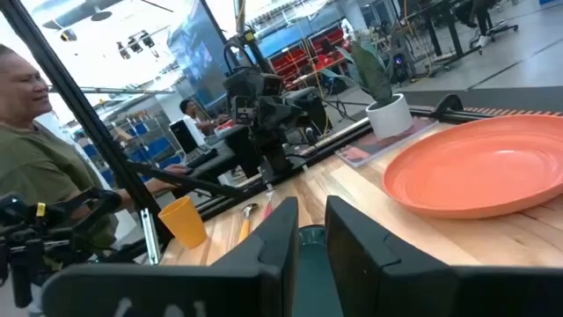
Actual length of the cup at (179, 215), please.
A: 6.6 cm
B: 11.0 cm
B
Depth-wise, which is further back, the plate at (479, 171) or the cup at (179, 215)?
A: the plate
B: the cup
B
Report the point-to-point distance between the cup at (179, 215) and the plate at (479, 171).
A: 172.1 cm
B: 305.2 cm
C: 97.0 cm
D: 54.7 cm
D
